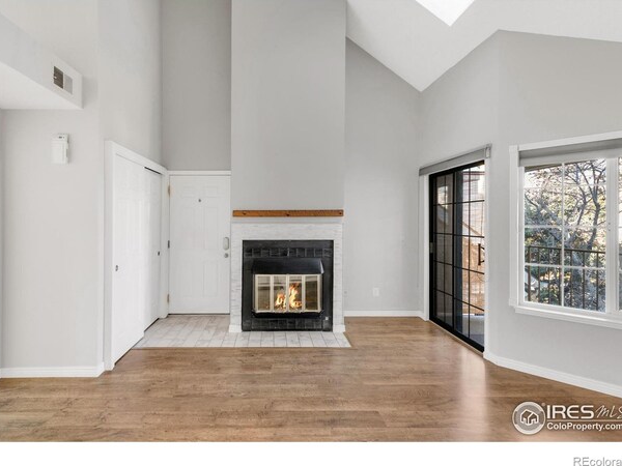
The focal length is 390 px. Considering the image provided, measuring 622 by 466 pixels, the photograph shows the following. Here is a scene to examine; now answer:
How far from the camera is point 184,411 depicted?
261 centimetres

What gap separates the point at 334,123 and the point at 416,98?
150 cm

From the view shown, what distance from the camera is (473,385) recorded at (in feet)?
10.0

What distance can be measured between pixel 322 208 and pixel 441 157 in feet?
5.04

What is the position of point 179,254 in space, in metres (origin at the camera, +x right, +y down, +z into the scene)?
(-1.76, 0.29, 5.22)

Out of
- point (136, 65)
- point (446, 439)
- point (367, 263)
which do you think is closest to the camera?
point (446, 439)

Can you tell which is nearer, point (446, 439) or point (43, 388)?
point (446, 439)

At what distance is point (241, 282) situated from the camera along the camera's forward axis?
453 cm

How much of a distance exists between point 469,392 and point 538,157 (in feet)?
6.54

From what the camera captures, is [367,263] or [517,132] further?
[367,263]

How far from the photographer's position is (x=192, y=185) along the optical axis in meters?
5.20

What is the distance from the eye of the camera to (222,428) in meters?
2.40

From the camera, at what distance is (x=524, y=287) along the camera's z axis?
11.3ft

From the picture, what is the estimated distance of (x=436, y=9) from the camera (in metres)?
3.75

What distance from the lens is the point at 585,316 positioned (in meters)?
3.04

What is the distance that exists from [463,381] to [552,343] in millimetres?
806

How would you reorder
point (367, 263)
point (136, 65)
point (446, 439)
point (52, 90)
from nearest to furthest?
point (446, 439)
point (52, 90)
point (136, 65)
point (367, 263)

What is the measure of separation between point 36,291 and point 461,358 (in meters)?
3.76

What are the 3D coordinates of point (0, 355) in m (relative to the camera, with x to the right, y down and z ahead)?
(-2.50, 0.99, 3.12)

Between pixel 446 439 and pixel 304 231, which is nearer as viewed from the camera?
pixel 446 439

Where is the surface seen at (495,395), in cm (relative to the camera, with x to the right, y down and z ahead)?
(136, 120, 290)

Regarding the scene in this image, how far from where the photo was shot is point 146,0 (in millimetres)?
4485

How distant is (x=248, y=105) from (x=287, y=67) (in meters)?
0.62
